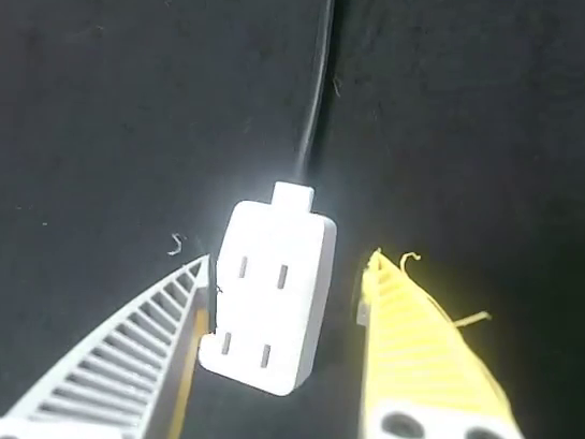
[request] Which is closer: the white socket block at (269, 295), the surface at (220, 206)?
[reply] the white socket block at (269, 295)
[request] Which is closer: the black table at (61, 113), the surface at (235, 33)?
[reply] the surface at (235, 33)
[request] Which is closer: the surface at (517, 136), the surface at (35, 304)?
[reply] the surface at (517, 136)
[request] Which is closer: the surface at (353, 98), the surface at (29, 221)?
[reply] the surface at (353, 98)
